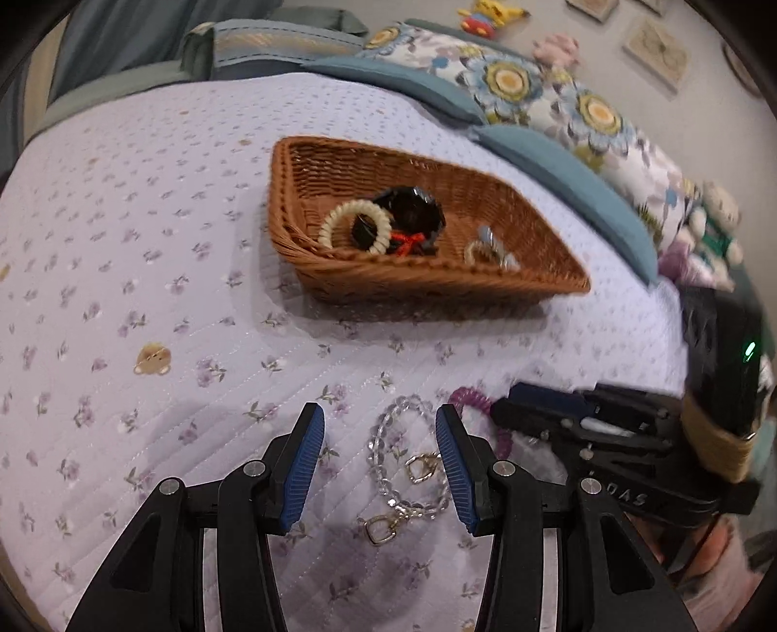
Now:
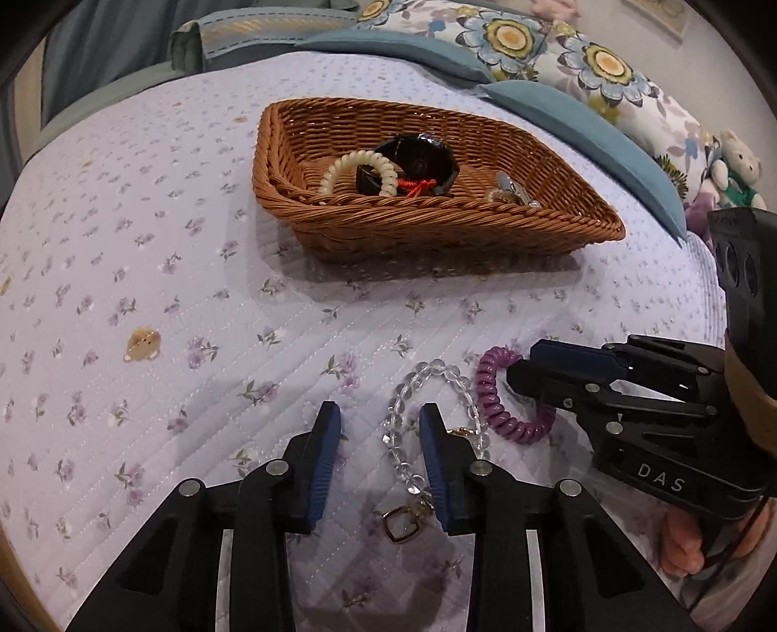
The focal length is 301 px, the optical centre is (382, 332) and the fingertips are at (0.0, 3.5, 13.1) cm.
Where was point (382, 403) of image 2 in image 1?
[367, 428]
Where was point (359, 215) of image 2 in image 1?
[360, 271]
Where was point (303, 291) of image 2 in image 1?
[302, 326]
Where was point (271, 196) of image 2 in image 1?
[286, 243]
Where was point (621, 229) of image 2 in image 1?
[587, 284]
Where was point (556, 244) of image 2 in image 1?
[526, 296]
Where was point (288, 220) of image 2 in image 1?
[298, 266]
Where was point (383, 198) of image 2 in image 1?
[380, 254]
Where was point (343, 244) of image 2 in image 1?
[339, 288]
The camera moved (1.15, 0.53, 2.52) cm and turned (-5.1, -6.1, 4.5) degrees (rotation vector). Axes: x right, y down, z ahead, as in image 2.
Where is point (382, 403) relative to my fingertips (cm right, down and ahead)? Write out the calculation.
Match in image 1: (367, 428)
Lens distortion: small
Without the rotation = (367, 428) rotated by (5.1, 6.1, -4.5) degrees = (405, 399)
Disparity in x = 405 - 382 = 23 px
Pixels from centre = 405 - 382 = 23 px
Depth = (focal length · move right - pixels from centre · move ahead) / disparity = (301 · 1.15 - 23 · 2.52) / 23 = (346.15 - 57.96) / 23 = 288.19 / 23 = 12.5 cm
Right of the camera = (x - centre x) · depth / focal length = (382 - 382) · 12.5 / 301 = 0.0 cm
Down from the camera = (y - centre y) · depth / focal length = (403 - 332) · 12.5 / 301 = 2.9 cm
Offset = (right, down, depth) - fingertips = (0.0, 2.9, 12.5) - (0.0, 3.5, 13.1) = (0.0, -0.6, -0.6) cm
Would closing now pinch that exact spot? yes
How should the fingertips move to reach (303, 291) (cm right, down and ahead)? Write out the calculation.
Match in image 1: (302, 326)
Lens distortion: small
Without the rotation = (302, 326) rotated by (5.1, 6.1, -4.5) degrees = (334, 304)
Disparity in x = 334 - 303 = 31 px
Pixels from centre = 334 - 382 = -48 px
Depth = (focal length · move right - pixels from centre · move ahead) / disparity = (301 · 1.15 - (-48) · 2.52) / 31 = (346.15 - (-120.96)) / 31 = 467.11 / 31 = 15.1 cm
Right of the camera = (x - centre x) · depth / focal length = (303 - 382) · 15.1 / 301 = -4.0 cm
Down from the camera = (y - centre y) · depth / focal length = (291 - 332) · 15.1 / 301 = -2.1 cm
Offset = (right, down, depth) - fingertips = (-4.0, -2.1, 15.1) - (0.0, 3.5, 13.1) = (-4.0, -5.6, 2.0) cm
Would closing now pinch that exact spot? no
